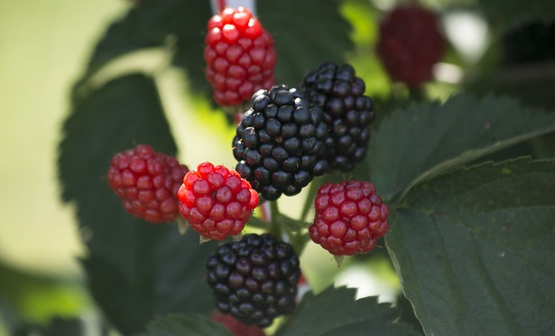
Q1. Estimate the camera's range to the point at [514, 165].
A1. About 32.1 centimeters from the camera.

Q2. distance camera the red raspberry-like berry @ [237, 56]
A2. Approximately 32.5 centimeters.

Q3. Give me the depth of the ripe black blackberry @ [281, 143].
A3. The ripe black blackberry @ [281, 143] sits about 30.8 centimeters away.

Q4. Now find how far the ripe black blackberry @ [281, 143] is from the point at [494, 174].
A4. Looks like 5.5 centimeters.

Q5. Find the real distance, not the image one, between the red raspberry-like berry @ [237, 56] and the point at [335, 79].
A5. About 2.4 centimeters, straight-line.

